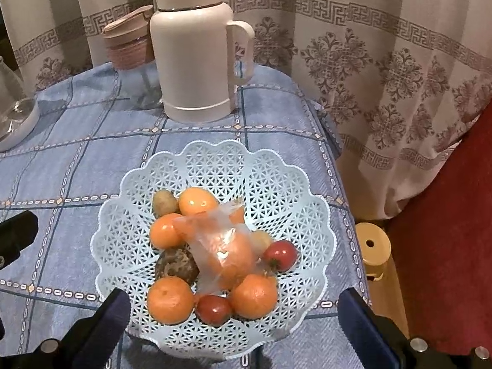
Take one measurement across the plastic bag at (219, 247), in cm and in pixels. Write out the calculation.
Physical span ≈ 7.1 cm
Opposite edges: (208, 211), (232, 288)
Span in pixels = √((232 − 208)² + (288 − 211)²) = 81 px
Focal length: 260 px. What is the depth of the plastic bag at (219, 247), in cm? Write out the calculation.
Depth = focal length × physical span / span in pixels = 260 × 7.1 / 81 = 22.8 cm
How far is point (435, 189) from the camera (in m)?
0.74
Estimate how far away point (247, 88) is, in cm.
43.3
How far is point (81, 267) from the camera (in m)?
0.25
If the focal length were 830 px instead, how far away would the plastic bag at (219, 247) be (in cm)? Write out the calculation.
Depth = focal length × physical span / span in pixels = 830 × 7.1 / 81 = 72.8 cm
